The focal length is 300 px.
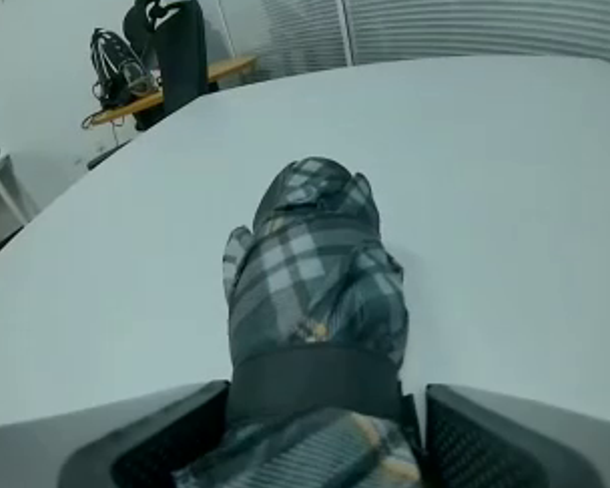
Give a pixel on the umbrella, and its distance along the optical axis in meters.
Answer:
(316, 294), 0.098 meters

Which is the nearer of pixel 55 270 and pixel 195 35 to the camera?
pixel 55 270

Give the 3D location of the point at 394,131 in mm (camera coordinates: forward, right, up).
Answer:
(305, 96, 121)

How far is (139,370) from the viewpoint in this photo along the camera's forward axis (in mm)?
156

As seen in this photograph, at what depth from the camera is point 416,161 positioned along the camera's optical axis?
252 mm

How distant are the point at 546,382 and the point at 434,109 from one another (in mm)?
326

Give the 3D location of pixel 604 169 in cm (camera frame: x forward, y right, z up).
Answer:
(18.3, 25.1, 5.9)

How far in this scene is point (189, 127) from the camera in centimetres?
51.4

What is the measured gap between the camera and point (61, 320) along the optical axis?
0.674ft

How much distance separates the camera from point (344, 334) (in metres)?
0.095

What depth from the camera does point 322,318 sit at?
3.76 inches

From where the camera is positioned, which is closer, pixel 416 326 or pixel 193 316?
pixel 416 326

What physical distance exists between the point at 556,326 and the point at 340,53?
126.1 centimetres

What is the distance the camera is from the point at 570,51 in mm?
495

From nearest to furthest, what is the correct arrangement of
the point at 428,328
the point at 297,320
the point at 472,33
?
the point at 297,320
the point at 428,328
the point at 472,33

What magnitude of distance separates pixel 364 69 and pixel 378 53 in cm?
54.8

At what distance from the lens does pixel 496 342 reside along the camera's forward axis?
0.400ft

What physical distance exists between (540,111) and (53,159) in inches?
114.85
